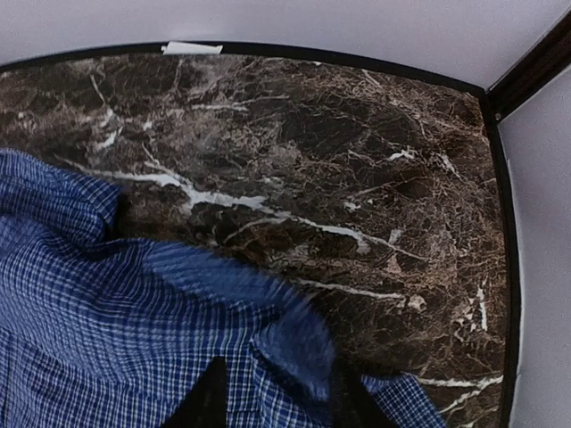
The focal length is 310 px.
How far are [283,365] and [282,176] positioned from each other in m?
0.14

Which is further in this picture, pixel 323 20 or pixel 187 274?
pixel 323 20

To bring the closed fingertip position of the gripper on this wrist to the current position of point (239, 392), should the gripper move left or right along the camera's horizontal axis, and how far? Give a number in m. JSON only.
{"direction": "left", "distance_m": 0.024}

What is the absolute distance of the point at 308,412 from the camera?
5.84 inches

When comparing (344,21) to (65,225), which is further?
(344,21)

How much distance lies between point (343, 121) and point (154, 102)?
0.543 feet

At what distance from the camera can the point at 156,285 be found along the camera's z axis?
0.18 meters

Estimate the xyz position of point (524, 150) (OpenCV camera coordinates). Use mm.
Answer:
(301, -79, 284)

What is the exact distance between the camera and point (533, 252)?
0.842ft

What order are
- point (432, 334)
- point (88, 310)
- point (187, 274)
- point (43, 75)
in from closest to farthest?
point (88, 310)
point (187, 274)
point (432, 334)
point (43, 75)

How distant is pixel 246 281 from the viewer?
0.619 ft

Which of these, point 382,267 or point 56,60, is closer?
point 382,267

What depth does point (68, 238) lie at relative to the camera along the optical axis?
7.34 inches

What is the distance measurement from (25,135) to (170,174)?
173 millimetres

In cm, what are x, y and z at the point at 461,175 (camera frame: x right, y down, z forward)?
(17.1, -3.7, 24.8)

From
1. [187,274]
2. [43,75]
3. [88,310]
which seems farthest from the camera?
[43,75]

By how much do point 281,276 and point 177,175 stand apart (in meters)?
0.11

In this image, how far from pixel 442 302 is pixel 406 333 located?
4.0cm

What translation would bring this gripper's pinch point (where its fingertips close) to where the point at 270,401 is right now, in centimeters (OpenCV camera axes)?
(-0.4, 5.7, 6.1)

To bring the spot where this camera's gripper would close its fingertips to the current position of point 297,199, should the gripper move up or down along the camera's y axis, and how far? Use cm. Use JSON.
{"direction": "up", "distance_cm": 6.3}

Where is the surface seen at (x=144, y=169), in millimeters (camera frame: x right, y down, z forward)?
(-105, -35, 225)

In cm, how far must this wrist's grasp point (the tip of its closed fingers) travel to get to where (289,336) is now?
8.3

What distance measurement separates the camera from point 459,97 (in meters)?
0.27

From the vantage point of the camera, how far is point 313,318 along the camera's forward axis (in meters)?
0.19

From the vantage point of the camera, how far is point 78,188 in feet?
0.64

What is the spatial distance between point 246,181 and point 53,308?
16.3 cm

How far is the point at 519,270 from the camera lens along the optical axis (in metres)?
0.25
